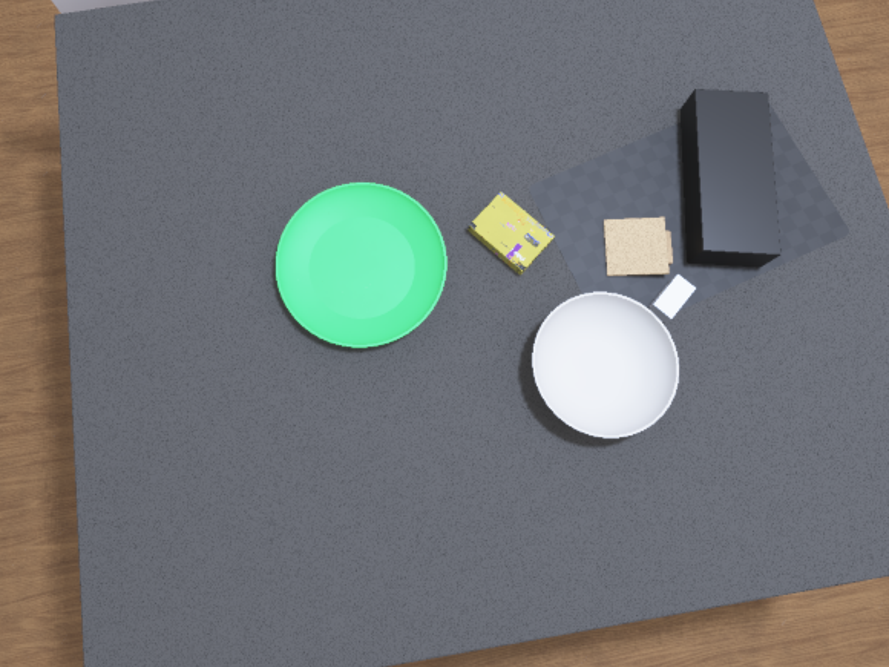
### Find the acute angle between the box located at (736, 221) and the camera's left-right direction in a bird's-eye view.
87 deg

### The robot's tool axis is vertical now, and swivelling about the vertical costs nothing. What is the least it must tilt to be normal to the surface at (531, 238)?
0 deg

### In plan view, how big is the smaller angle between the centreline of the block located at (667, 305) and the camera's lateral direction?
49 deg

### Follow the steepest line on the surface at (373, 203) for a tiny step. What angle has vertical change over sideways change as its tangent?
23 deg

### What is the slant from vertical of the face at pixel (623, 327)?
53 deg

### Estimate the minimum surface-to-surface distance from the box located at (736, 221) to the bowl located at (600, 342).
11.3 cm

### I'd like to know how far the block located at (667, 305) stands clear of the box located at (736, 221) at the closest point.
3.6 cm

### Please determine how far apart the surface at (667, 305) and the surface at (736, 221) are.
15.3 cm

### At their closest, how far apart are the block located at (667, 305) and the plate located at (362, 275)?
29.5 cm

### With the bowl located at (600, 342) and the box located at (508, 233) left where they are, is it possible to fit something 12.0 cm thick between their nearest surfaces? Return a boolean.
false

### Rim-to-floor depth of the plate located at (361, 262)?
2.3 cm

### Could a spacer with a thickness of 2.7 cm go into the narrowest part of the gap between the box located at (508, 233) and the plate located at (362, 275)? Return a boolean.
true

